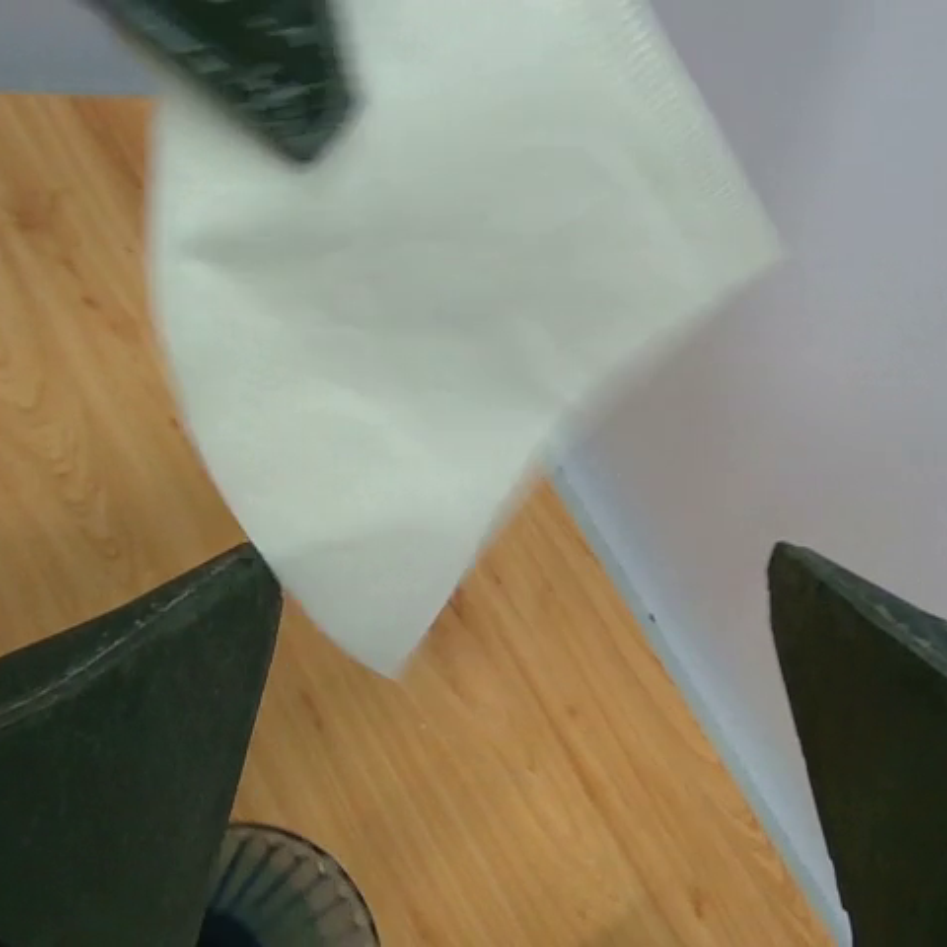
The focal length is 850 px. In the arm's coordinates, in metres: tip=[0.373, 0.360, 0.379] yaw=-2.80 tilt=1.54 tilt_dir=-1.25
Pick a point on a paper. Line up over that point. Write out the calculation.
Paper: pixel (419, 291)
Where the gripper would land: (108, 903)
Offset right in the picture ≈ -0.034 m (as if seen from straight overhead; perspective puts the point's pixel right of the landing spot)
Offset up in the picture ≈ 0.022 m
Picture right, in the arm's axes = (cos(yaw), sin(yaw)) = (cos(-2.80), sin(-2.80)) = (-0.942, -0.335)
Picture up, in the arm's axes = (-sin(yaw), cos(yaw)) = (0.335, -0.942)
Move = offset right * picture right + offset up * picture up = -0.034 * (-0.942, -0.335) + 0.022 * (0.335, -0.942) = (0.039, -0.009) m
Target = tip + move = (0.373, 0.360) + (0.039, -0.009) = (0.412, 0.351) m
Length of the move = sqrt(0.039^2 + (-0.009)^2) = 0.040 m
Already lined up (within 0.02 m)? 0.040 >= 0.02, so no
